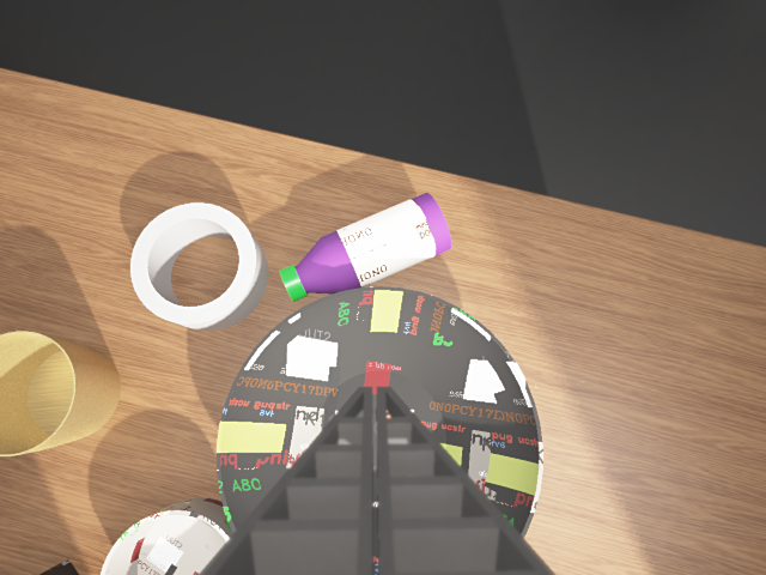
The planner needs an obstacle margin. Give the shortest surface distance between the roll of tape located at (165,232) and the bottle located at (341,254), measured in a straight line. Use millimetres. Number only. 16
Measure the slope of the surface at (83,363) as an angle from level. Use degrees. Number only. 88
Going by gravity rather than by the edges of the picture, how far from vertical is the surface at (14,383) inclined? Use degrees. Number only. 5
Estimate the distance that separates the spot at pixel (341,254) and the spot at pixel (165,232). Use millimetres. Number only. 153
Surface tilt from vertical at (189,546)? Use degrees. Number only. 90
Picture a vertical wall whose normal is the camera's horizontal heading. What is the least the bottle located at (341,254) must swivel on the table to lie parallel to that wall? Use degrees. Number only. 24
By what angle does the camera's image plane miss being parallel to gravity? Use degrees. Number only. 78
